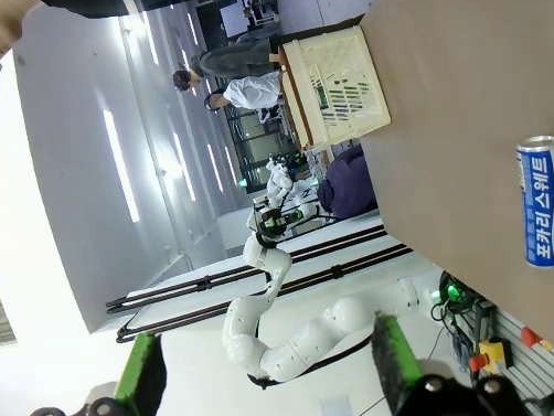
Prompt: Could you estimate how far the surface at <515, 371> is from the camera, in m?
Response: 0.775 metres.

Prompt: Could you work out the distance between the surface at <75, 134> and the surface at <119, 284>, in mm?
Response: 1244 millimetres.

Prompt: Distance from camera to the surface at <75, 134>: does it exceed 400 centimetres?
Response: No.

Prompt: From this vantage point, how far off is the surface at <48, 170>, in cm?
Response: 236.4 centimetres.

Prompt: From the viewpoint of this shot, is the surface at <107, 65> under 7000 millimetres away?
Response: Yes.

